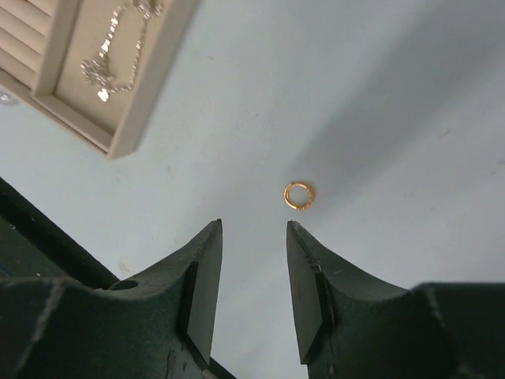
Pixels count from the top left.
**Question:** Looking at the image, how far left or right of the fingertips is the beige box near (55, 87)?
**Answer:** Left 16.5 centimeters

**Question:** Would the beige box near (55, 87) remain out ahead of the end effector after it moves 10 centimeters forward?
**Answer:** Yep

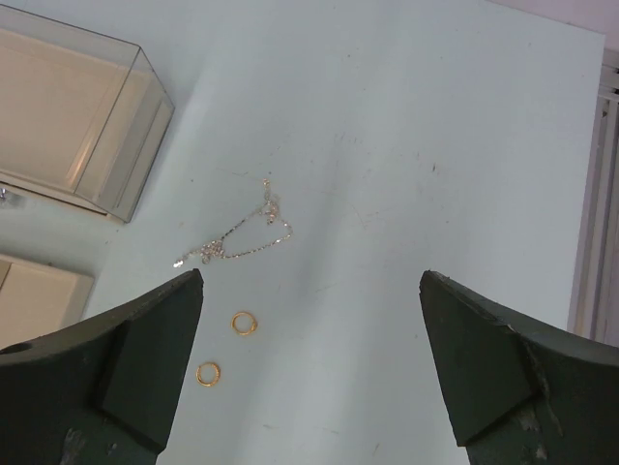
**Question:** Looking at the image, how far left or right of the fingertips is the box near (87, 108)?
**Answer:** Left 21.7 centimeters

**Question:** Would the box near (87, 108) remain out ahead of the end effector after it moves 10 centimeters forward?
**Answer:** Yep

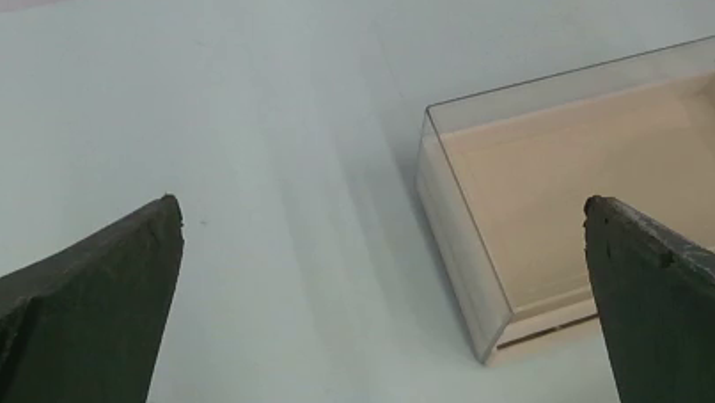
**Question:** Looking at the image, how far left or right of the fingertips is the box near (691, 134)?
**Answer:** Right 21.9 centimeters

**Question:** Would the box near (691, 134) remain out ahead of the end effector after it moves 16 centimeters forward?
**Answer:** Yep

